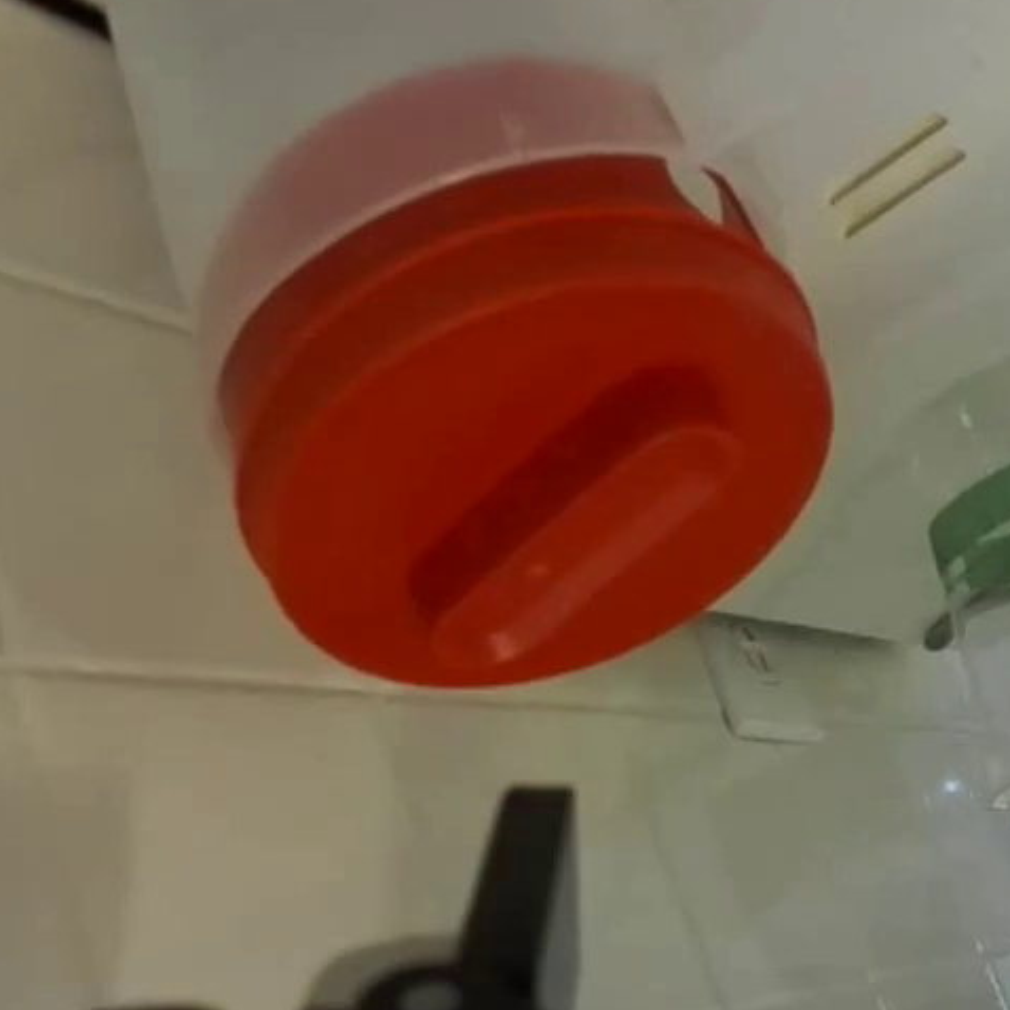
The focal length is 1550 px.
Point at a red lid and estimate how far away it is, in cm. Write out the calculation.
Pixel: (525, 394)
Endpoints: (239, 519), (812, 328)
Size in the image = sqrt((812 - 239)^2 + (519 - 328)^2) = 604 px
Actual size: about 10.8 cm
Depth = focal length * actual size / size in the image = 1550 * 10.8 / 604 = 27.7 cm
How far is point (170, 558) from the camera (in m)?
0.374
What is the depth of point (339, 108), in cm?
28.8
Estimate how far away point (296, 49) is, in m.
0.297
